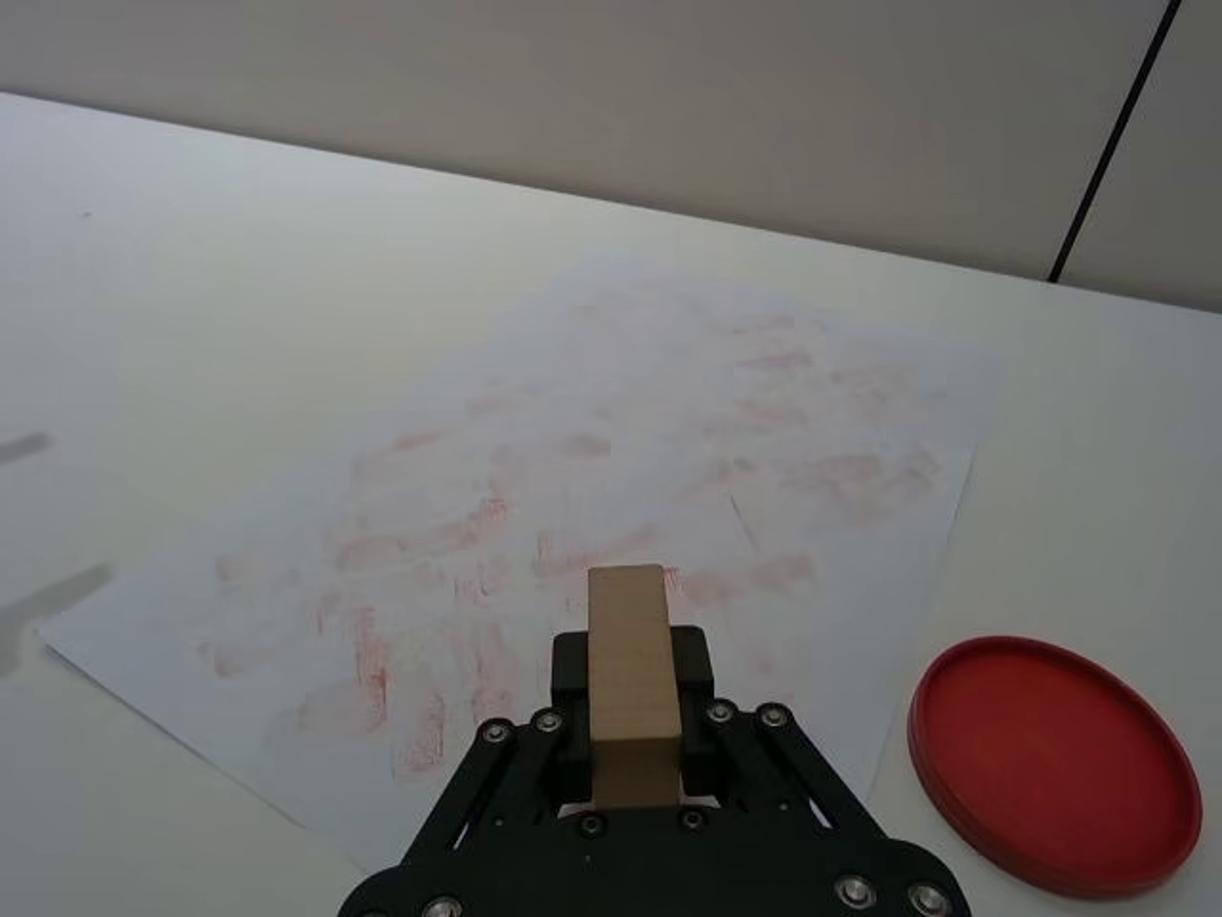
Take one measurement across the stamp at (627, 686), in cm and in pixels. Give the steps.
True size: about 1.8 cm
Opposite edges: (589, 689), (676, 684)
Size in the image = sqrt((676 - 589)^2 + (689 - 684)^2) = 87 px
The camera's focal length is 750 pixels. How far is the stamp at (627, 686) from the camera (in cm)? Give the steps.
Depth = focal length * true size / size in the image = 750 * 1.8 / 87 = 15.5 cm
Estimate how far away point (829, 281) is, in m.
0.381
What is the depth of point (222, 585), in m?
0.222
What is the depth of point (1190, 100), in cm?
32.9
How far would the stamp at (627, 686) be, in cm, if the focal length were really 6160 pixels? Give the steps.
Depth = focal length * true size / size in the image = 6160 * 1.8 / 87 = 127.4 cm
